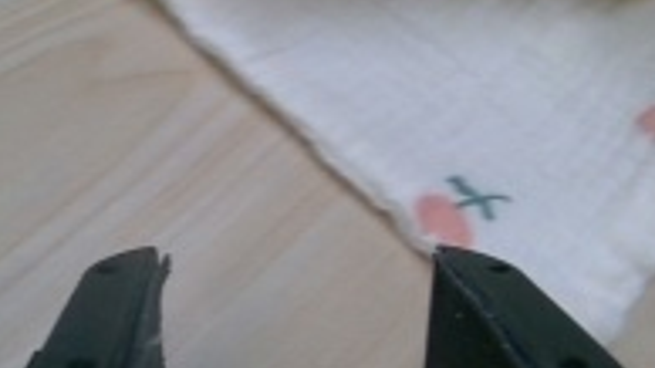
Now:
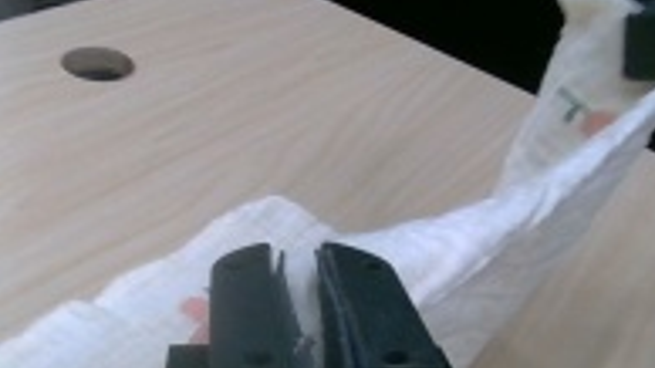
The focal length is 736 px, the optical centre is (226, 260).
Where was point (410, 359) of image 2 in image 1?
on the gripper
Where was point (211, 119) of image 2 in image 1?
out of view
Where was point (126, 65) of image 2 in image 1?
out of view
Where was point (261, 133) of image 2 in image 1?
out of view
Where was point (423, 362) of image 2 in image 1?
on the gripper
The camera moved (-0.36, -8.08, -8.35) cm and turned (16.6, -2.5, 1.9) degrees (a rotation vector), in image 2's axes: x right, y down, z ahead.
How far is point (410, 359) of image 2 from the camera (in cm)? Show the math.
Same point in image 1: it moves with the camera, so can't triangulate
Depth by eye ≈ 7.8 cm
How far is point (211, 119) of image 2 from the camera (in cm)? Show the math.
Same point in image 1: out of view, so can't triangulate
Depth by eye ≈ 46.6 cm
